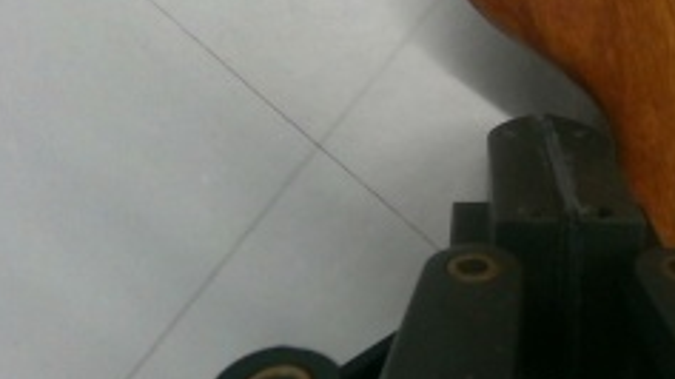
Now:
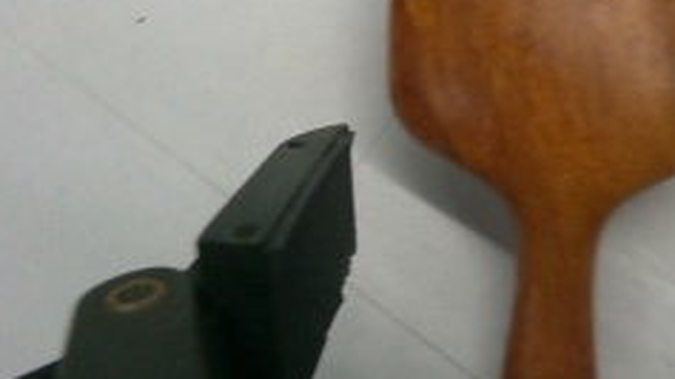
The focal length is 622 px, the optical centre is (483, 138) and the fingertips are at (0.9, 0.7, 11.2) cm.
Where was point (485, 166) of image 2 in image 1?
[582, 59]
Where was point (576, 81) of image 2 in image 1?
out of view
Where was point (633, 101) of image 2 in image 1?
out of view
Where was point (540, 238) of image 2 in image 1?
[655, 171]
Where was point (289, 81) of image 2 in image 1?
out of view
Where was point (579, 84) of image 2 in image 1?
out of view
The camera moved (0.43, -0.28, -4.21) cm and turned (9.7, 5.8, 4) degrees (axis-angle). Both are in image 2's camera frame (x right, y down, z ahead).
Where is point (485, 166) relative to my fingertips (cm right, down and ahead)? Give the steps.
In image 1: (582, 59)
Lens distortion: small
Corrected for the turn = (582, 59) rotated by (-9.7, -5.8, -4) degrees = (516, 161)
Disparity in x = 516 - 485 = 31 px
Pixels from centre = 516 - 483 = 33 px
Depth = (focal length * move right - pixels from centre * move ahead) / disparity = (622 * 0.43 - 33 * (-4.21)) / 31 = (267.46 - (-138.93)) / 31 = 406.39 / 31 = 13.1 cm
Right of the camera = (x - centre x) * depth / focal length = (485 - 483) * 13.1 / 622 = 0.0 cm
Down from the camera = (y - centre y) * depth / focal length = (166 - 138) * 13.1 / 622 = 0.6 cm
From the fingertips = (right, down, depth) - fingertips = (0.0, 0.6, 13.1) - (0.9, 0.7, 11.2) = (-0.9, -0.1, 1.9) cm
Between the fingers? no
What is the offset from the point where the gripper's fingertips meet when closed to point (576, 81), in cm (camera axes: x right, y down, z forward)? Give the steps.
In image 1: out of view, so can't triangulate
Estimated depth ≈ 13.0 cm
Right of the camera = (x - centre x) * depth / focal length = (576 - 483) * 13.0 / 622 = 1.9 cm
Down from the camera = (y - centre y) * depth / focal length = (81 - 138) * 13.0 / 622 = -1.2 cm
From the fingertips = (right, down, depth) - fingertips = (1.9, -1.2, 13.0) - (0.9, 0.7, 11.2) = (1.0, -1.9, 1.8) cm
Between the fingers? no
